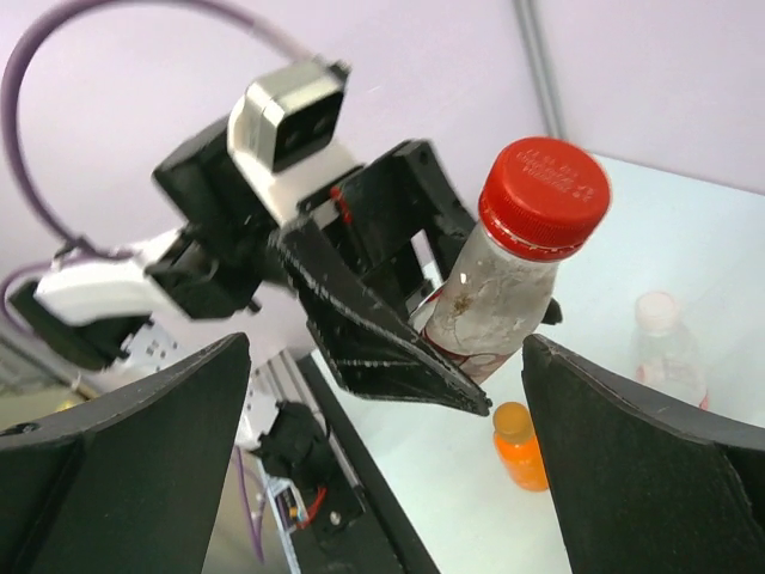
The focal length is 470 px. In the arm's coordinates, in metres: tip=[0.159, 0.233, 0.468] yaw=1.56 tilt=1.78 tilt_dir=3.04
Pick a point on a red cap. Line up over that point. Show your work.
Red cap: at (545, 196)
Spot straight below the gripper: below the picture
Offset right in the picture ≈ 0.062 m
Offset up in the picture ≈ 0.024 m
Picture right, in the arm's axes = (cos(yaw), sin(yaw)) = (cos(1.56), sin(1.56)) = (0.011, 1.000)
Picture up, in the arm's axes = (-sin(yaw), cos(yaw)) = (-1.000, 0.011)
Move = offset right × picture right + offset up × picture up = 0.062 × (0.011, 1.000) + 0.024 × (-1.000, 0.011) = (-0.023, 0.062) m
New position = tip + move = (0.159, 0.233) + (-0.023, 0.062) = (0.136, 0.295) m
Distance to move = √((-0.023)² + 0.062²) = 0.066 m
Lined up before moving (within 0.02 m)? 0.066 ≥ 0.02, so no
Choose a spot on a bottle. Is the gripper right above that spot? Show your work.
Bottle: at (516, 443)
Spot straight below the gripper: below the picture
Offset right in the picture ≈ -0.009 m
Offset up in the picture ≈ 0.177 m
Picture right, in the arm's axes = (cos(yaw), sin(yaw)) = (cos(1.56), sin(1.56)) = (0.011, 1.000)
Picture up, in the arm's axes = (-sin(yaw), cos(yaw)) = (-1.000, 0.011)
Move = offset right × picture right + offset up × picture up = -0.009 × (0.011, 1.000) + 0.177 × (-1.000, 0.011) = (-0.177, -0.007) m
New position = tip + move = (0.159, 0.233) + (-0.177, -0.007) = (-0.018, 0.226) m
Distance to move = √((-0.177)² + (-0.007)²) = 0.177 m
Lined up (within 0.02 m)? 0.177 ≥ 0.02, so no
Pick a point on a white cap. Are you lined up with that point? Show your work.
White cap: at (658, 310)
Spot straight below the gripper: below the picture
Offset right in the picture ≈ 0.144 m
Offset up in the picture ≈ 0.184 m
Picture right, in the arm's axes = (cos(yaw), sin(yaw)) = (cos(1.56), sin(1.56)) = (0.011, 1.000)
Picture up, in the arm's axes = (-sin(yaw), cos(yaw)) = (-1.000, 0.011)
Move = offset right × picture right + offset up × picture up = 0.144 × (0.011, 1.000) + 0.184 × (-1.000, 0.011) = (-0.182, 0.146) m
New position = tip + move = (0.159, 0.233) + (-0.182, 0.146) = (-0.023, 0.379) m
Distance to move = √((-0.182)² + 0.146²) = 0.233 m
Lined up (within 0.02 m)? 0.233 ≥ 0.02, so no
